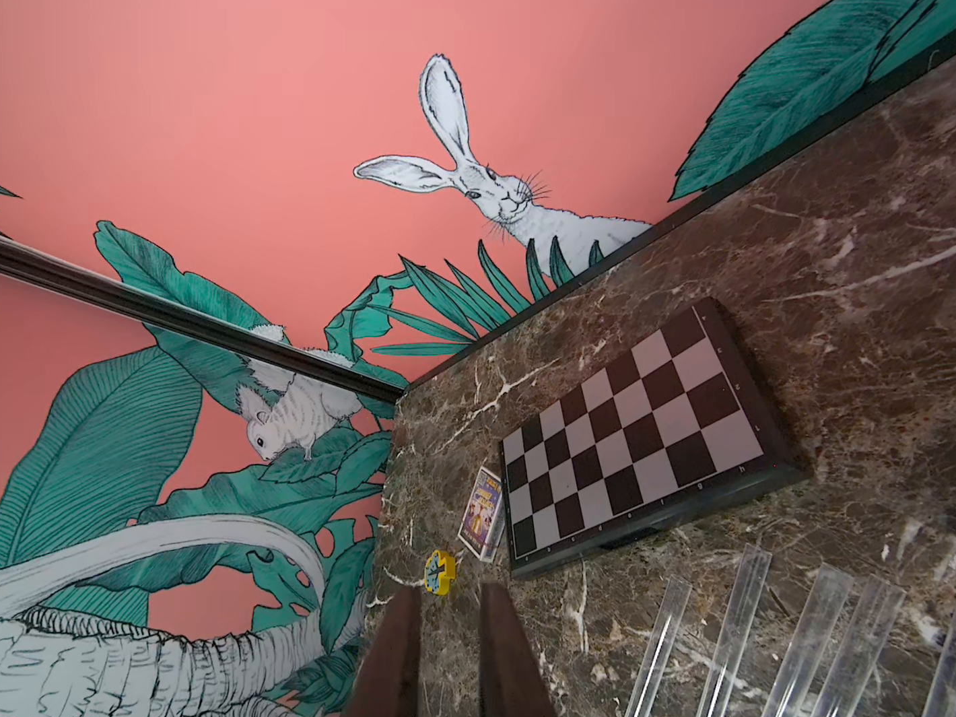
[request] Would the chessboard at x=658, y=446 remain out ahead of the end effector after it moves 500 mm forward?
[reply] no
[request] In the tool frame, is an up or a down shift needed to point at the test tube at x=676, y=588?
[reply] down
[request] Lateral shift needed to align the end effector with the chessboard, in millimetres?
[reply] right 170 mm
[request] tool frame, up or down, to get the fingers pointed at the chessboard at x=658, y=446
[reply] down
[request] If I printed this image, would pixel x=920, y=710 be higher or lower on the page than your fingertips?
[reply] lower
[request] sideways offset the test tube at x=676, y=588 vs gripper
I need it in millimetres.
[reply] right 175 mm
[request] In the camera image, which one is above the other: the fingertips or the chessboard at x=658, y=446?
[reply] the chessboard at x=658, y=446
